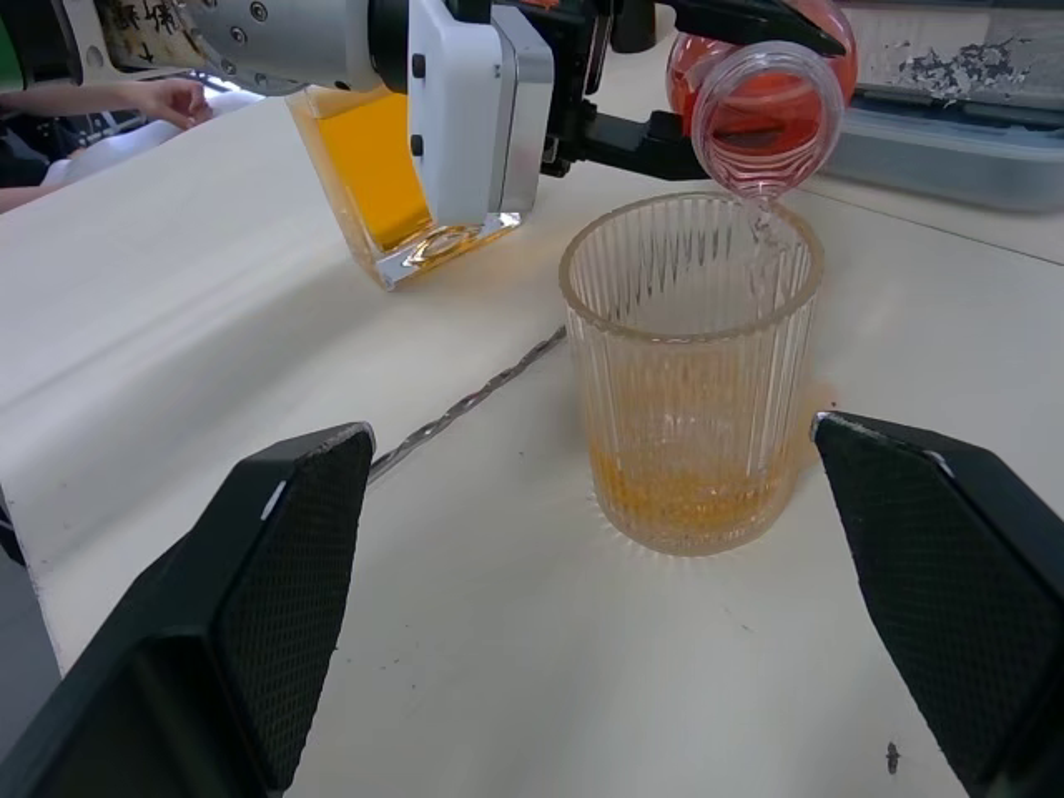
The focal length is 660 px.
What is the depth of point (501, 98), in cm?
16.0
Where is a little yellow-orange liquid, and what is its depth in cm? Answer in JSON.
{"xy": [682, 489], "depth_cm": 19.2}
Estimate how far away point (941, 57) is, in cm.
30.4
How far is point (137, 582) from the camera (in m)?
0.063
